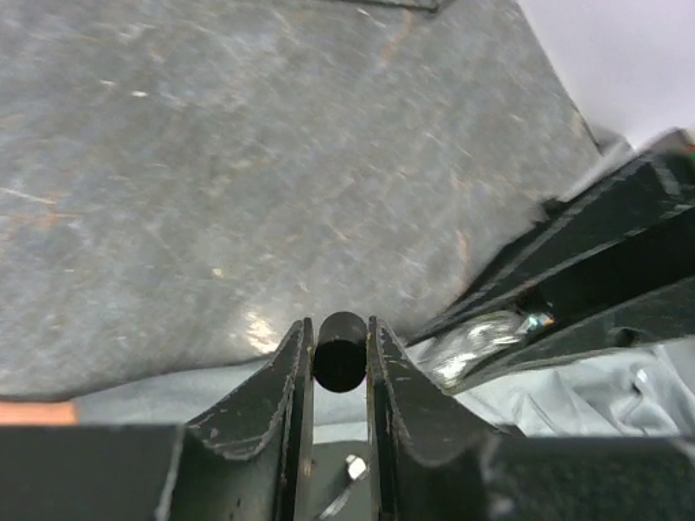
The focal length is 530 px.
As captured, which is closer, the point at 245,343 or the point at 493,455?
the point at 493,455

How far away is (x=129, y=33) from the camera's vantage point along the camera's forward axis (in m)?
0.478

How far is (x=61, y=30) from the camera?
0.453 m

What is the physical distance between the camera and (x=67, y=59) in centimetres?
45.3

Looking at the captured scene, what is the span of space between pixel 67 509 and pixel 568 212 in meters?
0.203

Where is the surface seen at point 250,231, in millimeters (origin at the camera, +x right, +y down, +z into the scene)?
(-93, -28, 511)

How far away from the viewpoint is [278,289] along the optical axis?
0.518 meters

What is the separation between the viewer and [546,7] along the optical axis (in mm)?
713

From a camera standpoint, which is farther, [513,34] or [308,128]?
[513,34]

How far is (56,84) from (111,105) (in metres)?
0.045

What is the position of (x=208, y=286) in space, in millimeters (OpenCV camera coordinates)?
(-128, 24, 488)

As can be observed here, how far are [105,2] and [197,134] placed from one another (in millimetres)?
138

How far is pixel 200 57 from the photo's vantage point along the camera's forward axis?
505 mm

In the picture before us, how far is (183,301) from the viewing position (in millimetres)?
477

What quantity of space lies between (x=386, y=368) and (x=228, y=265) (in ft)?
1.345

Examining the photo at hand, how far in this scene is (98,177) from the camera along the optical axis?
0.455 m

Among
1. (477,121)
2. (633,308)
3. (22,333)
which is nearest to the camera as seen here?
(633,308)

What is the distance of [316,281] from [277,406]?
0.450 metres

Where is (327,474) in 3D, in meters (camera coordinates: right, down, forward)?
(-0.019, 0.210, 0.520)

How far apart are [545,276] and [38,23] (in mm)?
461

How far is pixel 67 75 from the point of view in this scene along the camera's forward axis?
1.482 feet

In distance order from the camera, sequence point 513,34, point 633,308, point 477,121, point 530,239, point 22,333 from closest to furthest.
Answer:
point 633,308, point 530,239, point 22,333, point 477,121, point 513,34

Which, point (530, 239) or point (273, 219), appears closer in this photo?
point (530, 239)
